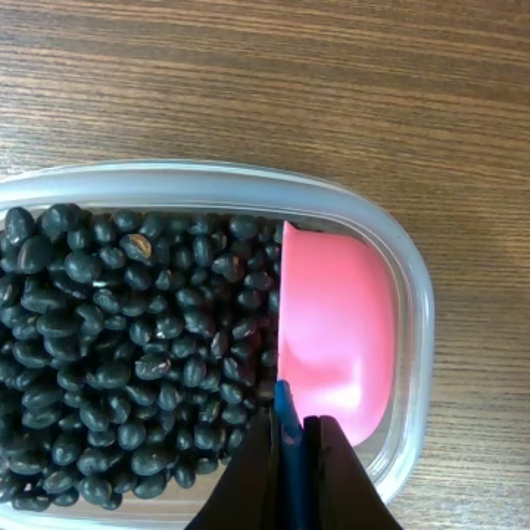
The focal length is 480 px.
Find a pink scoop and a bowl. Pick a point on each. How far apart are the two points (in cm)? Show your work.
Pink scoop: pixel (336, 304), depth ≈ 14.0 cm
Bowl: pixel (152, 184), depth ≈ 14.1 cm
Difference across the image ≈ 6.5 cm
Depth difference = 14.1 - 14.0 = 0.1 cm
Distance = √(difference across the image² + depth difference²) = √(6.5² + 0.1²) = 6.5 cm
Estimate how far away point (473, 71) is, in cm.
21.2
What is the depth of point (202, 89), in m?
0.207
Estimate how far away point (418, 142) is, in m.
0.215
